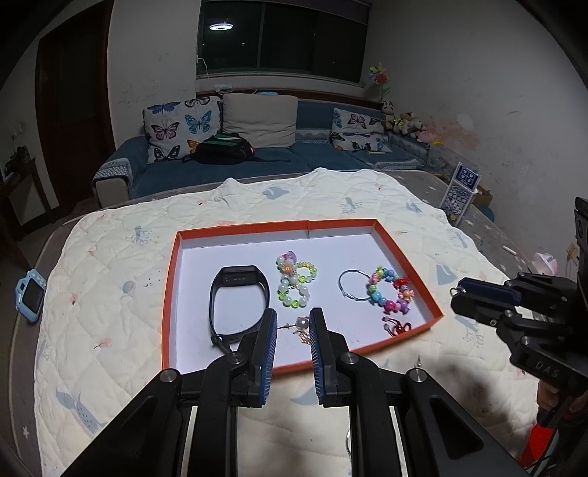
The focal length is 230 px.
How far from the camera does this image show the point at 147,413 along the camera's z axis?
0.048 metres

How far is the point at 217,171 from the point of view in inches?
48.74

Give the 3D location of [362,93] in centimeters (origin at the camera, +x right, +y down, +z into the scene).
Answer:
(90.3, -216.6, 235.6)

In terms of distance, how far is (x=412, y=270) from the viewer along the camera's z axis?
0.902 ft

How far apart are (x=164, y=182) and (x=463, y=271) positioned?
55.51 inches

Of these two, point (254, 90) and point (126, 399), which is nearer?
point (126, 399)

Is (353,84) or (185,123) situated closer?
(185,123)

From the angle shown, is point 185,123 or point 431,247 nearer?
point 431,247

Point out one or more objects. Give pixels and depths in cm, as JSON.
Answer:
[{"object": "quilt", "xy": [110, 294], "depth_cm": 22.3}, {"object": "pearl stud", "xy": [303, 323], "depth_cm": 23.4}, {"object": "orange tray", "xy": [167, 312], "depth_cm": 19.6}]

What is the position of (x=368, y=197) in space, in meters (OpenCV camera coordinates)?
(0.154, -0.120, 0.443)

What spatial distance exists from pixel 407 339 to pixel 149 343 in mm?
288

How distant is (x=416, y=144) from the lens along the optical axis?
172.0cm

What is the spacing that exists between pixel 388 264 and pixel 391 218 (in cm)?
12.4

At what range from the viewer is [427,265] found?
0.318 meters

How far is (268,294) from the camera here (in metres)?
0.241

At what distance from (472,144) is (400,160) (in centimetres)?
73.7

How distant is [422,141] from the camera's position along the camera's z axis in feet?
5.604

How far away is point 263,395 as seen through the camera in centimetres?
6.9
